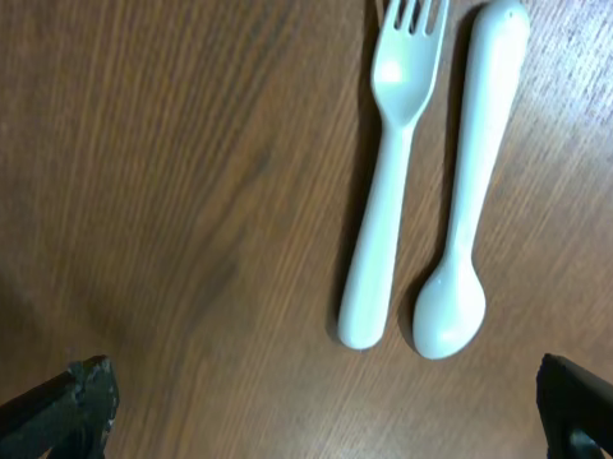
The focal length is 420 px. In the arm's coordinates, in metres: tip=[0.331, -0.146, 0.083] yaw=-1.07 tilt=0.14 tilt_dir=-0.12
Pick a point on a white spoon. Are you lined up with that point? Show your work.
White spoon: at (450, 311)
Where the gripper would land: (300, 242)
Error right in the image ≈ 0.068 m
Error up in the image ≈ -0.034 m
Image right, in the arm's axes = (cos(yaw), sin(yaw)) = (cos(-1.07), sin(-1.07)) = (0.480, -0.877)
Image up, in the arm's axes = (-sin(yaw), cos(yaw)) = (0.877, 0.480)
Move = error right × image right + error up × image up = 0.068 × (0.480, -0.877) + (-0.034) × (0.877, 0.480) = (0.003, -0.076) m
New position = tip + move = (0.331, -0.146) + (0.003, -0.076) = (0.334, -0.222) m
Length of the move = √(0.003² + (-0.076)²) = 0.076 m
Lined up (within 0.02 m)? 0.076 ≥ 0.02, so no
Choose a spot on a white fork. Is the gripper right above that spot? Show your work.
White fork: at (406, 56)
Where the gripper would land: (300, 242)
Error right in the image ≈ 0.040 m
Error up in the image ≈ 0.075 m
Image right, in the arm's axes = (cos(yaw), sin(yaw)) = (cos(-1.07), sin(-1.07)) = (0.480, -0.877)
Image up, in the arm's axes = (-sin(yaw), cos(yaw)) = (0.877, 0.480)
Move = error right × image right + error up × image up = 0.040 × (0.480, -0.877) + 0.075 × (0.877, 0.480) = (0.085, 0.001) m
New position = tip + move = (0.331, -0.146) + (0.085, 0.001) = (0.416, -0.145) m
Length of the move = √(0.085² + 0.001²) = 0.085 m
Lined up (within 0.02 m)? 0.085 ≥ 0.02, so no
